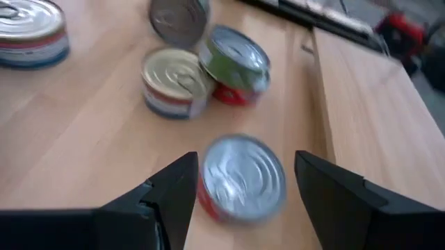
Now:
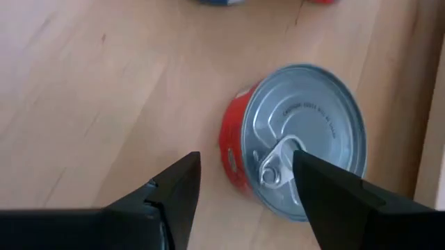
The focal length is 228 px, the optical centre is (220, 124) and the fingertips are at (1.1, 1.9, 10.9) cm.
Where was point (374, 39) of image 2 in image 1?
[286, 119]
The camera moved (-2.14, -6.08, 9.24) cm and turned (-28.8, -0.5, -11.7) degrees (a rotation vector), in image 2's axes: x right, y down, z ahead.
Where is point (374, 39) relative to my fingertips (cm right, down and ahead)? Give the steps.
Same point in image 1: (286, 119)
Lens distortion: small
Without the rotation = (286, 119) rotated by (28.8, 0.5, 11.7) degrees = (310, 10)
Shift in x = 310 - 374 = -64 px
Pixels from centre = 310 - 220 = 90 px
Depth = (focal length × move right - pixels from centre × move ahead) / shift = (228 × (-2.14) - 90 × 9.24) / (-64) = (-487.92 - 831.6) / (-64) = -1319.52 / (-64) = 20.6 cm
Right of the camera ≈ 14.1 cm
Down from the camera ≈ -7.8 cm
Offset = (right, down, depth) - fingertips = (14.1, -7.8, 20.6) - (1.1, 1.9, 10.9) = (13.0, -9.7, 9.7) cm
Is that point where the fingertips would close? no
